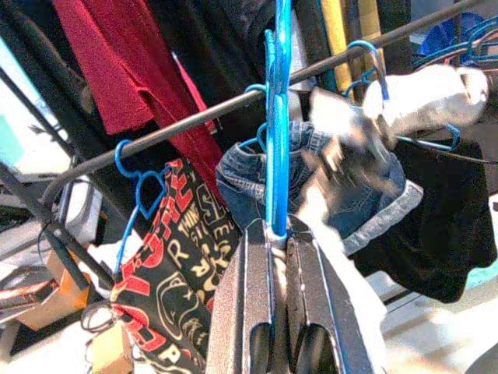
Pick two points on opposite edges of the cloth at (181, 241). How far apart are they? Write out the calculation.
Physical size ≈ 31.0 cm
Edge pixels: (149, 359), (199, 177)
Apparent size = √((199 - 149)² + (359 - 177)²) = 189 px
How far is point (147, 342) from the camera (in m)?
0.441
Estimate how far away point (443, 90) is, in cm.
32.9
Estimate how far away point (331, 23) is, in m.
0.511
